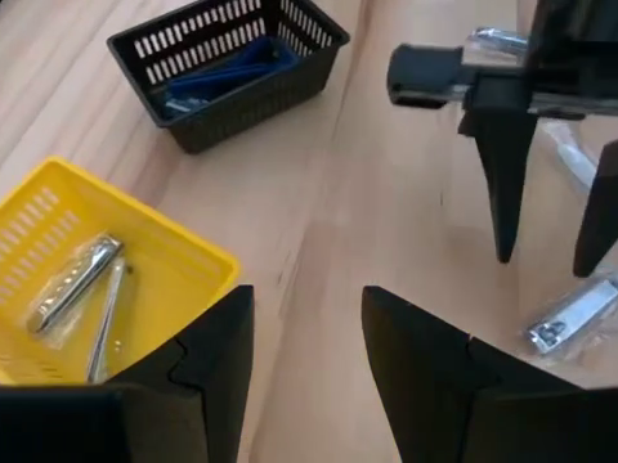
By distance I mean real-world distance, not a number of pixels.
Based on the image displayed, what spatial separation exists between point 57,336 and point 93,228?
77 millimetres

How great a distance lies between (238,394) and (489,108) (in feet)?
0.574

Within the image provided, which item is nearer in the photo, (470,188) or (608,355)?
(608,355)

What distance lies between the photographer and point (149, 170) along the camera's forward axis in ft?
1.033

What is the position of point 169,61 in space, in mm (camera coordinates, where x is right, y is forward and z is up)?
(-119, 344, 145)

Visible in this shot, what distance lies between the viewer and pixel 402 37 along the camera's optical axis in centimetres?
39.0

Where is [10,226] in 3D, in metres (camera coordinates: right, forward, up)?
(-0.184, 0.241, 0.003)

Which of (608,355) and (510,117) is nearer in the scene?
(510,117)

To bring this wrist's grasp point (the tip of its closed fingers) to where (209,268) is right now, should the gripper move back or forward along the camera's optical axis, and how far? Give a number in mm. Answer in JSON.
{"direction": "forward", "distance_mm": 128}

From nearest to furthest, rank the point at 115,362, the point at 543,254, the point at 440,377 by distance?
1. the point at 440,377
2. the point at 115,362
3. the point at 543,254

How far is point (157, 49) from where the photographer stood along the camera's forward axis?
333 mm

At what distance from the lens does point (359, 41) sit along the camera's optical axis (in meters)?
0.386

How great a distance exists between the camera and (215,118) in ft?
0.966

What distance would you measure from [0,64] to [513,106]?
0.439 metres

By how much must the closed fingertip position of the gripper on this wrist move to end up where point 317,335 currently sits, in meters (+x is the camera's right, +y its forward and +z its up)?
(0.004, 0.147, -0.043)

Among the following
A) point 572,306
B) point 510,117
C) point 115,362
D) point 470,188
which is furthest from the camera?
point 470,188

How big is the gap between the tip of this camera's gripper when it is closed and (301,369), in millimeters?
150

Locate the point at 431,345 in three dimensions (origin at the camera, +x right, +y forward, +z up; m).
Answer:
(0.021, 0.073, -0.020)

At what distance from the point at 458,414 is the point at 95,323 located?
0.816 ft

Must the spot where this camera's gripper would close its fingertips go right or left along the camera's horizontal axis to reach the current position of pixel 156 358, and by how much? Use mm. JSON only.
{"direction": "left", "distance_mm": 25}

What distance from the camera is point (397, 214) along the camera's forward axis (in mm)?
299

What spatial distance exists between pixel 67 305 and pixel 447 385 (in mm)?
260

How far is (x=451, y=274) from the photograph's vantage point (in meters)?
0.277

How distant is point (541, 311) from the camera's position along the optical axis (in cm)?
26.7

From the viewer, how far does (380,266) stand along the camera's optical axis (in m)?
0.279

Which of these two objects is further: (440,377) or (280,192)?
(280,192)

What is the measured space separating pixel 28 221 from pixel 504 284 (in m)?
0.305
